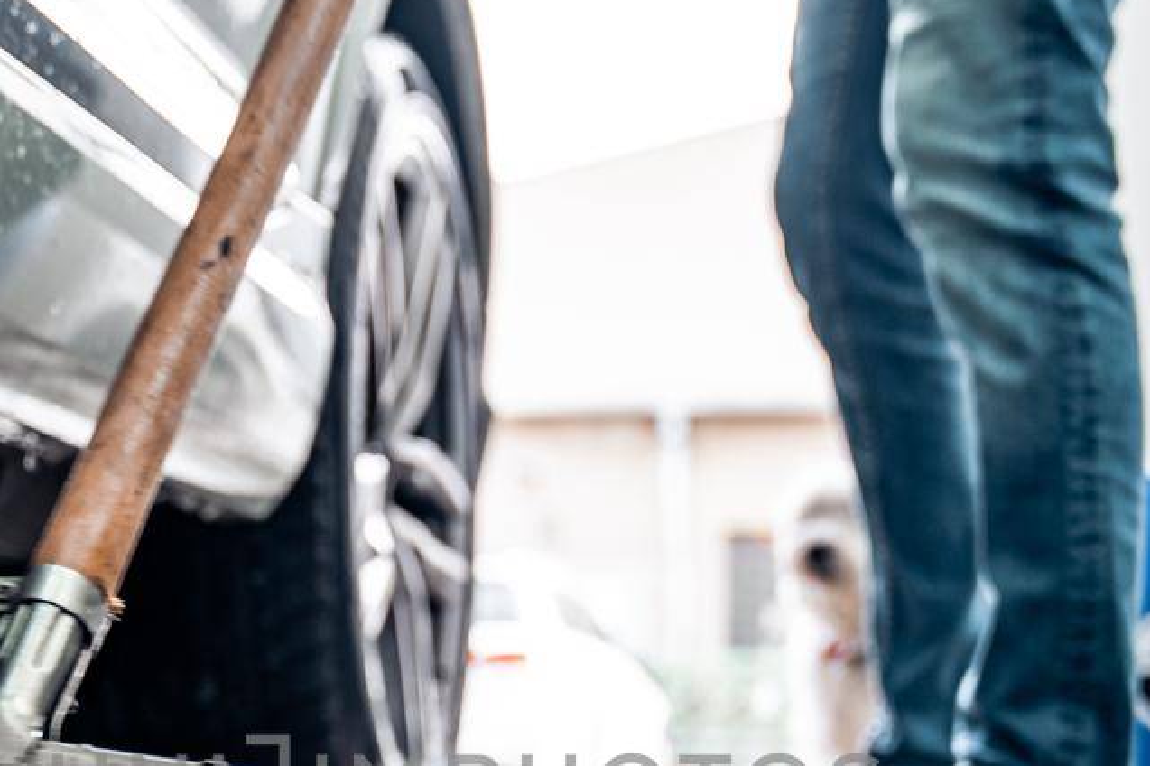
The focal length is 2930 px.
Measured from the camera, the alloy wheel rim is 2.32 m away.
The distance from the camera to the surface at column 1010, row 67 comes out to 1.73 m.
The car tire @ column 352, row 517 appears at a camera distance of 2.06 m.
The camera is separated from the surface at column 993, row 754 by 1.71 m.
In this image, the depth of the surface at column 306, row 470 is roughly 2.05 m.
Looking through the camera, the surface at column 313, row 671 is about 2.03 m away.
